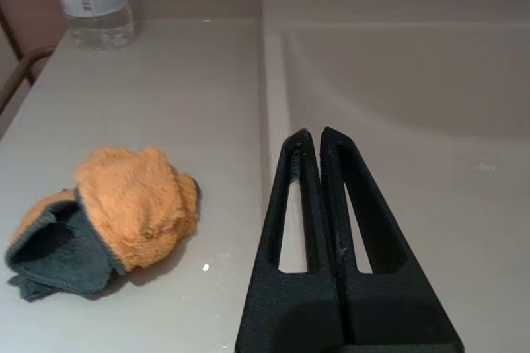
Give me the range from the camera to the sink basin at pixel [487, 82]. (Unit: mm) 434 mm.
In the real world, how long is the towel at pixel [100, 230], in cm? 12 cm.
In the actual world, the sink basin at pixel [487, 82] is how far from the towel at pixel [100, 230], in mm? 387 mm.
